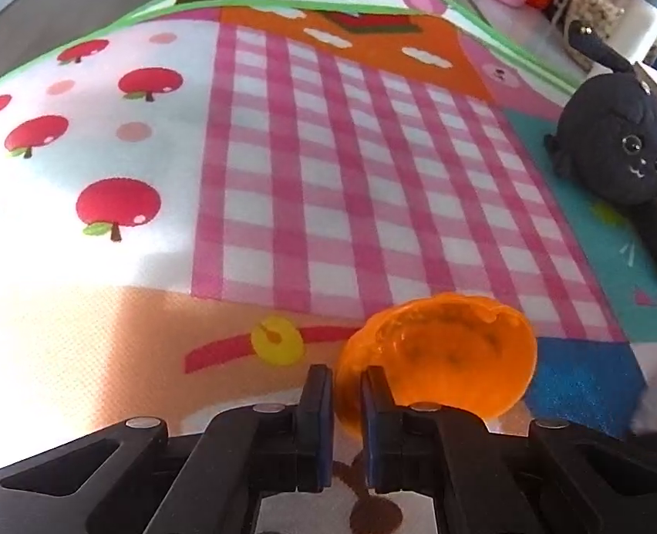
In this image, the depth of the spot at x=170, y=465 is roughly 88 mm.
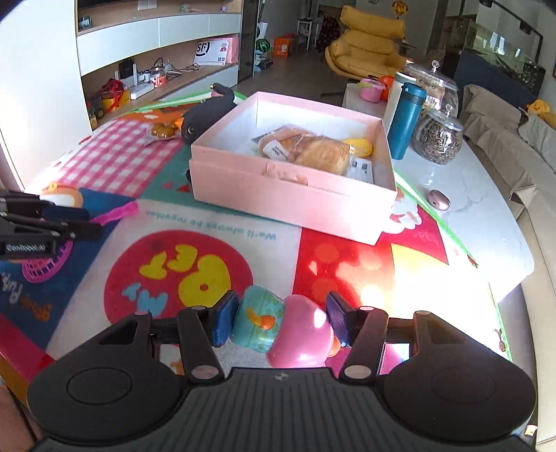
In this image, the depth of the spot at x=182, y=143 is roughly 356 mm.
